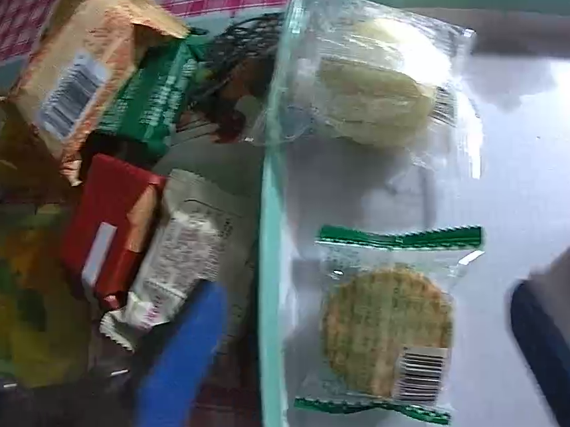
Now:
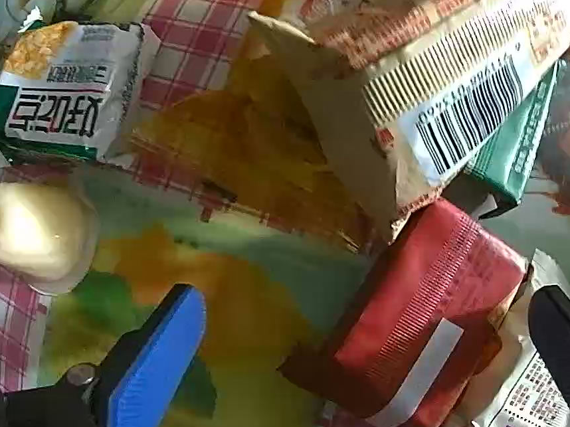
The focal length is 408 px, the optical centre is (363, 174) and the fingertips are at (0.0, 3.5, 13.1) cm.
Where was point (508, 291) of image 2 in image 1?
[139, 197]
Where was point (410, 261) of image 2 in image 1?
[85, 195]
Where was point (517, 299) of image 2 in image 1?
[154, 204]
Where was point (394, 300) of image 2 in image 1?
[81, 221]
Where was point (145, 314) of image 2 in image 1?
[15, 275]
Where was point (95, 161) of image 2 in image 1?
out of view
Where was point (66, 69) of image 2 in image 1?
out of view
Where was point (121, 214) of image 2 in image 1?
[5, 225]
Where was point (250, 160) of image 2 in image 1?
[24, 169]
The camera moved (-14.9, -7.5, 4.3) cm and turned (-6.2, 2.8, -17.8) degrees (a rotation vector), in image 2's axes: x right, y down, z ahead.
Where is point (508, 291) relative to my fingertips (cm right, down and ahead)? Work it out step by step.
Same point in image 1: (139, 197)
Lens distortion: too large to triangulate
Depth by eye ≈ 11.6 cm
Right of the camera ≈ 4.4 cm
Down from the camera ≈ 3.6 cm
From the fingertips = (right, down, depth) - fingertips = (4.4, 3.6, 11.6) - (0.0, 3.5, 13.1) = (4.4, 0.1, -1.5) cm
Between the fingers? maybe
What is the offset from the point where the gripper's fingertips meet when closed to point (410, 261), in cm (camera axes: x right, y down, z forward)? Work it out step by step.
Same point in image 1: (85, 195)
Lens distortion: too large to triangulate
Depth by eye ≈ 11.2 cm
Right of the camera = (x - centre x) * depth / focal length = (410 - 363) * 11.2 / 408 = 1.3 cm
Down from the camera = (y - centre y) * depth / focal length = (261 - 174) * 11.2 / 408 = 2.4 cm
From the fingertips = (right, down, depth) - fingertips = (1.3, 2.4, 11.2) - (0.0, 3.5, 13.1) = (1.3, -1.1, -1.9) cm
Between the fingers? maybe
